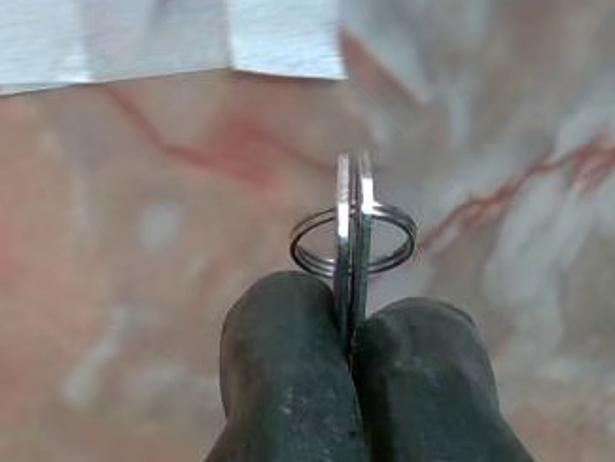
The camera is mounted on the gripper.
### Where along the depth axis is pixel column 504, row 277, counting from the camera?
Looks like 29.7 centimeters.

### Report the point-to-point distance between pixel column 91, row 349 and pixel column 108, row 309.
I'd say 1.2 centimeters.

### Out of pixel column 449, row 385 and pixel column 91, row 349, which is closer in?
It looks like pixel column 449, row 385 is nearer.

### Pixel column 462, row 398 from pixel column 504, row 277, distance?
Approximately 23.3 centimeters.

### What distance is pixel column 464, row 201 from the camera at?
26.8 centimeters, roughly.

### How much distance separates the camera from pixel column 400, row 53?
22.9 centimeters, roughly.

